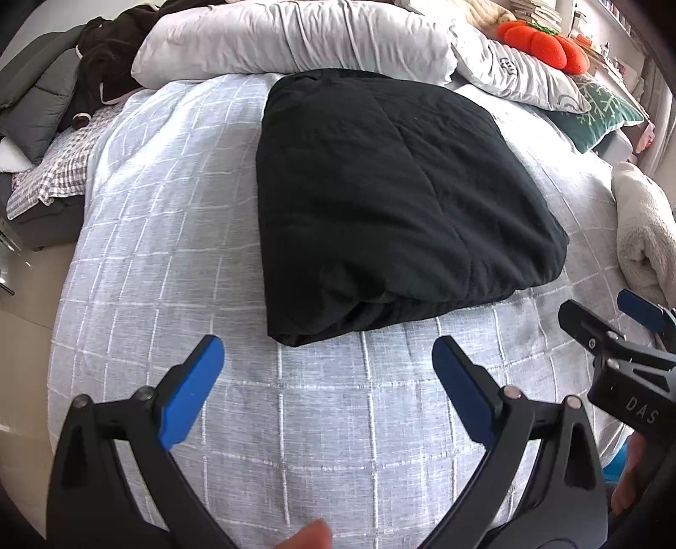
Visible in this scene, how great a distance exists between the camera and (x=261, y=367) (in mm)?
190

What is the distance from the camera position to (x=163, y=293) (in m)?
0.225

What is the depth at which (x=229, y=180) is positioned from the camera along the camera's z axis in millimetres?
307

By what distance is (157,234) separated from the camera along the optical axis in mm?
264

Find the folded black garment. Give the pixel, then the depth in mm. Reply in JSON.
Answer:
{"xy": [393, 194], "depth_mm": 173}

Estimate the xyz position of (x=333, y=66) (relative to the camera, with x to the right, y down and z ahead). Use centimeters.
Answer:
(0.8, -42.6, 41.8)

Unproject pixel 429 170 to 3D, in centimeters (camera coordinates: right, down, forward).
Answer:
(8.0, -8.1, 18.9)

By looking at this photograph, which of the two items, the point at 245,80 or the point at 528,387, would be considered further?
the point at 245,80

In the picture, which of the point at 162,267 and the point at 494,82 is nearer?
the point at 162,267

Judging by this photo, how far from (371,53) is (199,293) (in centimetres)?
51.7

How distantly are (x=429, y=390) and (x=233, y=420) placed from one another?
0.152 metres

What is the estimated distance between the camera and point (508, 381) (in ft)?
0.534

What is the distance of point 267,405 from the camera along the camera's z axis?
6.81 inches

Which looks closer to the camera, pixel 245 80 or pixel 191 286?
pixel 191 286

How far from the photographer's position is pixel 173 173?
0.317m

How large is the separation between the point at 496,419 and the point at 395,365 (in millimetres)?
132

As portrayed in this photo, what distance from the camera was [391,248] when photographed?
0.160 meters

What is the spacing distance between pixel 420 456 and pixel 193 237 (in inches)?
11.86
